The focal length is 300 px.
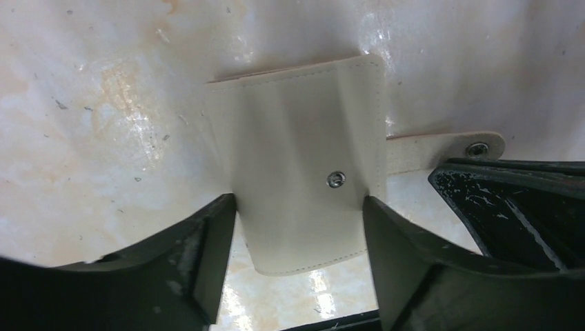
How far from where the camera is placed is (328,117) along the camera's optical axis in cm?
12.9

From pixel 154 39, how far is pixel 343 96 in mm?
83

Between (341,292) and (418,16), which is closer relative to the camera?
(418,16)

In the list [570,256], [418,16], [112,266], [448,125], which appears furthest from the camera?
[448,125]

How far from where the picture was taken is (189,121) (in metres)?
0.14

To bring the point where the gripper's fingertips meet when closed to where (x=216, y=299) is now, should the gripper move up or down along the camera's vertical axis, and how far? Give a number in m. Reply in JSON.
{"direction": "down", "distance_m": 0.033}

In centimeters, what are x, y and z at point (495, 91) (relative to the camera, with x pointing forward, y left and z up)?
(14.2, -9.6, 3.6)

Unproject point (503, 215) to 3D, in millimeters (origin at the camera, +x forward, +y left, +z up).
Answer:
(124, -86, -21)

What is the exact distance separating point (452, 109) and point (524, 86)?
35mm

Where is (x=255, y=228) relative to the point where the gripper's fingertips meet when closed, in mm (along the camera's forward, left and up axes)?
(1, 21, -12)

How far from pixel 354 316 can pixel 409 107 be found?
0.491 feet

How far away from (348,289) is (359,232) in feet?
0.20

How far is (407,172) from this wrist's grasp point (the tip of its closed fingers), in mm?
61

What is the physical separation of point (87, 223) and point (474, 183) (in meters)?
0.20

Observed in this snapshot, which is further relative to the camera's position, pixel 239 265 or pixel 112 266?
pixel 239 265

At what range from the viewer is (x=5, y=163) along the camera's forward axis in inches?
5.62

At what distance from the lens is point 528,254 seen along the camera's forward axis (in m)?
0.12

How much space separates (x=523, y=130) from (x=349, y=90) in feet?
0.33

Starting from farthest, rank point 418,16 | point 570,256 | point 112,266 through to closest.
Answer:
point 418,16 → point 570,256 → point 112,266

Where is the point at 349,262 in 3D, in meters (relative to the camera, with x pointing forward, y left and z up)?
(0.183, -0.032, -0.060)

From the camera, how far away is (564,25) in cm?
13.1

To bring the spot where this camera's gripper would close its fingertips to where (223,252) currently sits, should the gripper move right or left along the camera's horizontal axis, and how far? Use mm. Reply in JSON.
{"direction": "left", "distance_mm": 31}

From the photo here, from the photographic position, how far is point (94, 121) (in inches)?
5.39

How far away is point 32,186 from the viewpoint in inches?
5.86

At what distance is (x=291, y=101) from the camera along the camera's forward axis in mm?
125

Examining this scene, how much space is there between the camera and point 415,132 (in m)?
0.15
